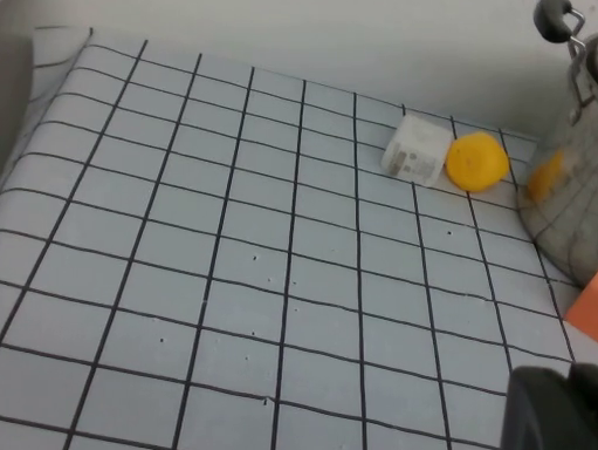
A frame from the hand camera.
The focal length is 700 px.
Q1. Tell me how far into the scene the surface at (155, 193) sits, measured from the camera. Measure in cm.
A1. 51.1 cm.

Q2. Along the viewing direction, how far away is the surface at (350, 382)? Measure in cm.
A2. 42.2 cm.

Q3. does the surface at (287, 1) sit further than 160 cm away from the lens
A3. No.

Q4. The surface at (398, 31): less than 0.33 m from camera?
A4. No.

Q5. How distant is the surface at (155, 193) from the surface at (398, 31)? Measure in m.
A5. 0.321 m.

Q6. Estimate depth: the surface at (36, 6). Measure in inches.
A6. 26.9 in.

